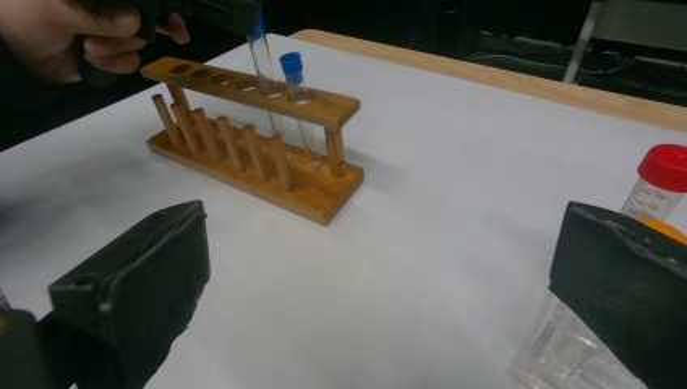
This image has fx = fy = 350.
The depth gap between the spot at pixel 501,196 and the farther spot at pixel 167,140 is 8 cm.
The camera sees the spot at pixel 472,57 at a depth of 188 cm.
The 3D distance between the spot at pixel 472,57 and the spot at pixel 386,318 comes to 195 cm.
